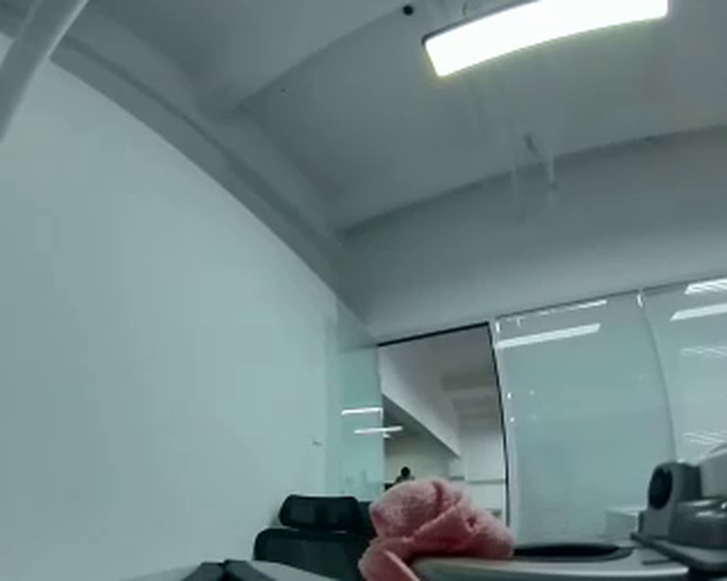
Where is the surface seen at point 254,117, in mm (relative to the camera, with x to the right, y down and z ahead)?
(-688, -1276, 2414)

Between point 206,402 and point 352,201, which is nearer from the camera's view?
point 206,402

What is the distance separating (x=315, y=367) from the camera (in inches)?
77.56

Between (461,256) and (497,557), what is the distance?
123.92 inches

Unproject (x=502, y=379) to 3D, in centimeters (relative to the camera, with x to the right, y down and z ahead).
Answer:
(104.2, 59.7, 259.3)

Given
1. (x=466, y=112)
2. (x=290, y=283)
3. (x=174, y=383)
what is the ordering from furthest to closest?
(x=466, y=112) → (x=290, y=283) → (x=174, y=383)

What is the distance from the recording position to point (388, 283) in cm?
321.0

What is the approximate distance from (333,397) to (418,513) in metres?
2.035

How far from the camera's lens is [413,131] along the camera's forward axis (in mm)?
2784

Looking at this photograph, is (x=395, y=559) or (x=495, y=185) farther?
(x=495, y=185)

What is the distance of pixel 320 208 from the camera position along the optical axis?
10.395 feet

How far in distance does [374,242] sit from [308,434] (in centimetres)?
214.8

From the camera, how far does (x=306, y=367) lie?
6.115 ft

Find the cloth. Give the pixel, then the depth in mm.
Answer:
[434, 520], 126 mm

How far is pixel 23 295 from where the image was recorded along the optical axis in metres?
0.604

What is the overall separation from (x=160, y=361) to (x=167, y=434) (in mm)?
246

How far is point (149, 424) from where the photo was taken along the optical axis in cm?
83.1

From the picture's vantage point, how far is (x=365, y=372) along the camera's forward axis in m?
2.621
